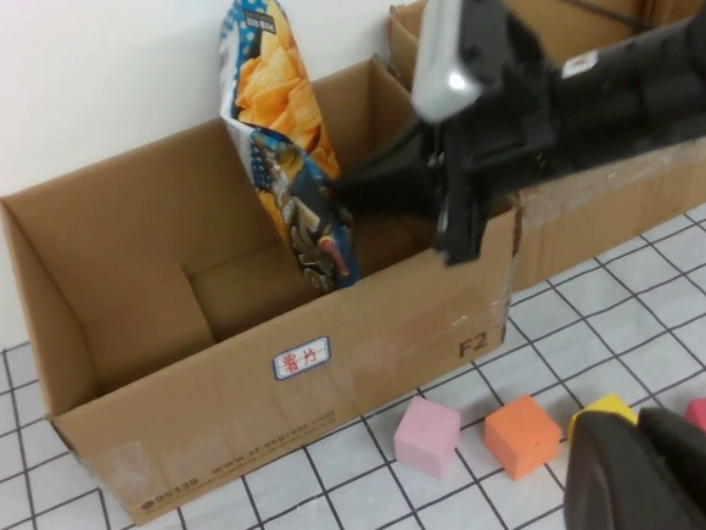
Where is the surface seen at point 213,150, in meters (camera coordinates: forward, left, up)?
(0.577, 0.109, 0.090)

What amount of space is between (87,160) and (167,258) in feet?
0.36

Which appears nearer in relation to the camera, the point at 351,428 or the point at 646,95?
the point at 646,95

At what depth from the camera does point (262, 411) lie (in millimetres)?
479

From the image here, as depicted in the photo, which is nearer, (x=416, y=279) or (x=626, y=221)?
(x=416, y=279)

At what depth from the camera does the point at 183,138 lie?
1.836 ft

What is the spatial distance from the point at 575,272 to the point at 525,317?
0.216ft

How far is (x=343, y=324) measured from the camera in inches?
17.87

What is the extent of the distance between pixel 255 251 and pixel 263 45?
22.1 centimetres

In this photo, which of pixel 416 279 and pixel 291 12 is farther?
pixel 291 12

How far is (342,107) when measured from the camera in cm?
60.7

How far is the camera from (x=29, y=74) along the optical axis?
493 millimetres

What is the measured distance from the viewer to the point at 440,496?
0.51 m

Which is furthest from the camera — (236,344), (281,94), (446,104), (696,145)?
(696,145)

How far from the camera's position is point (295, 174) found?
45.9 centimetres

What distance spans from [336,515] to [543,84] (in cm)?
31.4

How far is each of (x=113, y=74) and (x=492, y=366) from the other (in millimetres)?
355

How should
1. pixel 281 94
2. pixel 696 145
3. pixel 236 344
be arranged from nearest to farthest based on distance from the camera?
1. pixel 236 344
2. pixel 281 94
3. pixel 696 145

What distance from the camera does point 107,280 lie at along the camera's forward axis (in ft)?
2.00

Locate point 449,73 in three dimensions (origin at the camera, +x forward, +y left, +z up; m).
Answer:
(0.322, -0.042, 0.083)

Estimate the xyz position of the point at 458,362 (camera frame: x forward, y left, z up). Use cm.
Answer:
(56.4, -8.1, -7.5)

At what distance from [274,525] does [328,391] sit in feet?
0.33

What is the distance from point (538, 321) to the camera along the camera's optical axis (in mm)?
604
